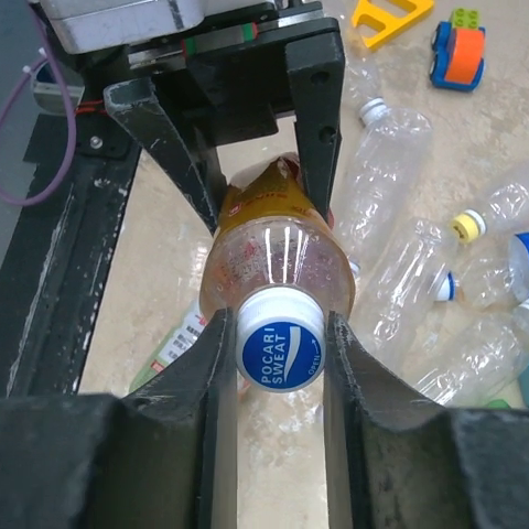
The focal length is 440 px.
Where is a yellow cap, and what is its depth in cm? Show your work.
Position in the image: (466, 225)
Opposite edges: (460, 212), (477, 237)
Apparent span = √((477 − 460)² + (237 − 212)²) = 30 px
True span ≈ 3.0 cm
Distance from the camera = focal length × true span ÷ apparent span = 440 × 3.0 ÷ 30 = 44.0 cm
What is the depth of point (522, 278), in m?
0.423
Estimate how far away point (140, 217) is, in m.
0.479
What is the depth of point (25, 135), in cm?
50.0
